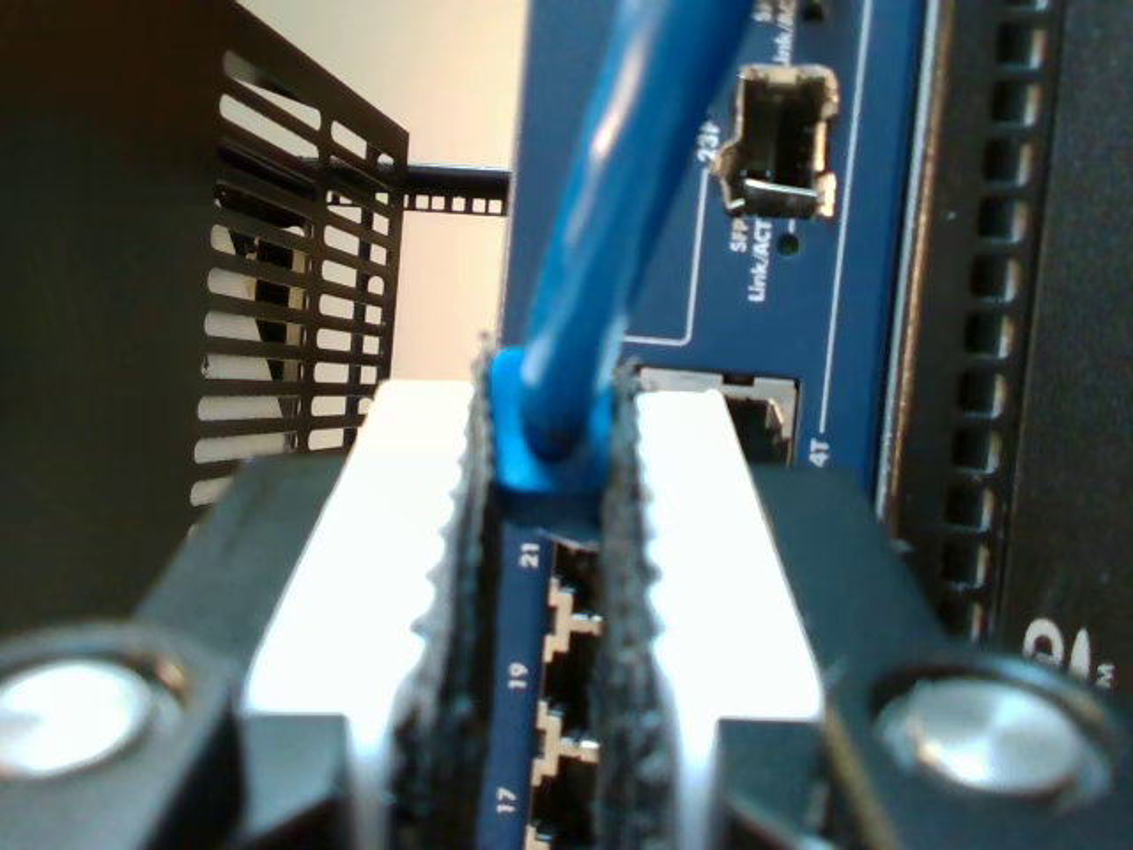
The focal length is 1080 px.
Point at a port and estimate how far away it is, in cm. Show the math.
Location: (772, 172)
Edge pixels: (773, 217), (777, 66)
Apparent size = sqrt((777 - 773)^2 + (217 - 66)^2) = 151 px
Real size ≈ 1.7 cm
Depth = focal length * real size / apparent size = 1080 * 1.7 / 151 = 12.2 cm
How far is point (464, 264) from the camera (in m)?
1.014
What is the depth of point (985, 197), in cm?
10.7
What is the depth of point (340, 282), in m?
0.497
